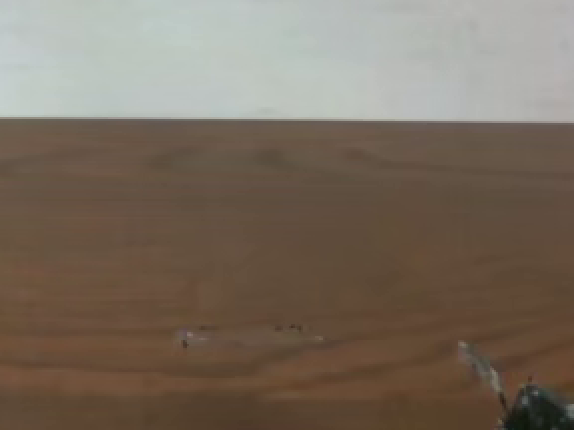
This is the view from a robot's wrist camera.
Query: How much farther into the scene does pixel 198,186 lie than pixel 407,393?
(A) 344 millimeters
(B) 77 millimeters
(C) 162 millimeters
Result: C
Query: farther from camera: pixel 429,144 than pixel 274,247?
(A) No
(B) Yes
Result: B
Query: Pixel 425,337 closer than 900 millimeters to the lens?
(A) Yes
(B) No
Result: A
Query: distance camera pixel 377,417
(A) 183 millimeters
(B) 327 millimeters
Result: B
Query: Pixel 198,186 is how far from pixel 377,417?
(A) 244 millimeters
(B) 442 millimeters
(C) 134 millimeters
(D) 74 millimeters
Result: A
